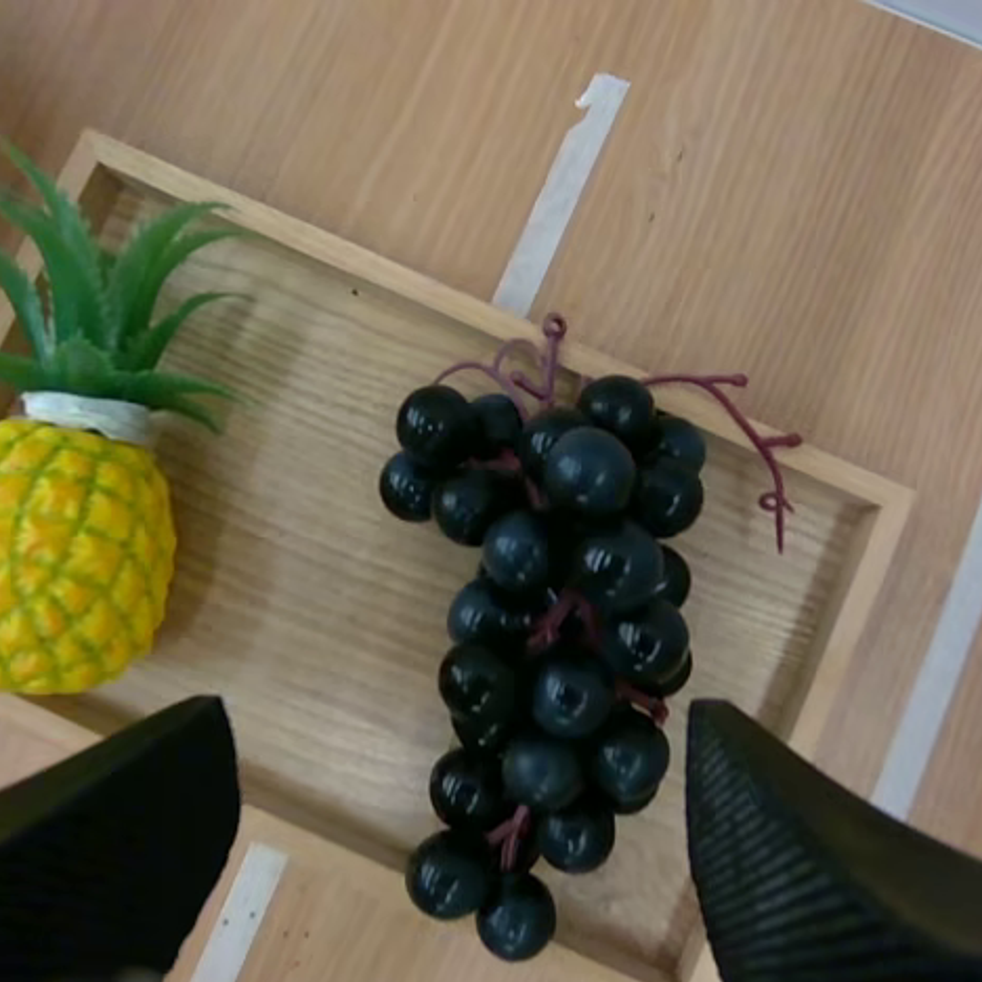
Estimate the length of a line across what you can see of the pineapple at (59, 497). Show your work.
Physical size ≈ 11.5 cm
Edges: (41, 694), (84, 224)
Apparent size = sqrt((84 - 41)^2 + (694 - 224)^2) = 472 px
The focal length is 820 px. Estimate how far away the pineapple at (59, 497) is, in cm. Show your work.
Distance = focal length * physical size / apparent size = 820 * 11.5 / 472 = 20.0 cm
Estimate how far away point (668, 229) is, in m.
0.257
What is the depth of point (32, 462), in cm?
18.8
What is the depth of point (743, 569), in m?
0.240
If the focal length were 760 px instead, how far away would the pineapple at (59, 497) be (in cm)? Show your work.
Distance = focal length * physical size / apparent size = 760 * 11.5 / 472 = 18.5 cm
